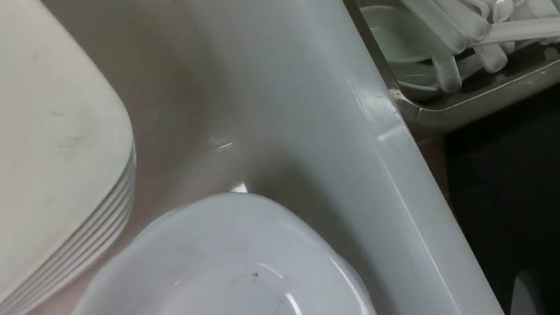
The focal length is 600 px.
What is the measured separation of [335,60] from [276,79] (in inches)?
2.58

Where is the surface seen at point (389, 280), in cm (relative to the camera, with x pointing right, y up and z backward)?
(5.2, -5.8, -28.0)

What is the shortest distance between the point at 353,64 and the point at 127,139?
117 mm

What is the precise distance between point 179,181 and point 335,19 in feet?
0.526

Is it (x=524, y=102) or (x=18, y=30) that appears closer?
(x=18, y=30)

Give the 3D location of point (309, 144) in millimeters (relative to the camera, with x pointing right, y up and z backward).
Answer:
(15, 7, -303)

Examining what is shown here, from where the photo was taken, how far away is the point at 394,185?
0.241m

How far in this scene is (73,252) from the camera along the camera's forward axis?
293 mm

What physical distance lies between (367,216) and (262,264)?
0.057m

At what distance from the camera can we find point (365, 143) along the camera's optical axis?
249 mm

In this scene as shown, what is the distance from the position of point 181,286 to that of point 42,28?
0.470 feet

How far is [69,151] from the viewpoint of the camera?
0.999 feet

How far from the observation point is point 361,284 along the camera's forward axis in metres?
0.276

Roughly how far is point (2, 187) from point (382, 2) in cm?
23.8

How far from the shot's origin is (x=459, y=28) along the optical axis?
1.192 feet

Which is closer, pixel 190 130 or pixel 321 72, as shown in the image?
pixel 321 72

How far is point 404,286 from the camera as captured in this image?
0.269m

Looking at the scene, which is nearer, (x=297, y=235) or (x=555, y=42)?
(x=297, y=235)

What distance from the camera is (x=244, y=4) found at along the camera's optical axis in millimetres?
310

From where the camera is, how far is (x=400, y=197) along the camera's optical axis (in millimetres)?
240

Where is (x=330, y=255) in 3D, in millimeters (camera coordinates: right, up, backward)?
(23, -45, -276)
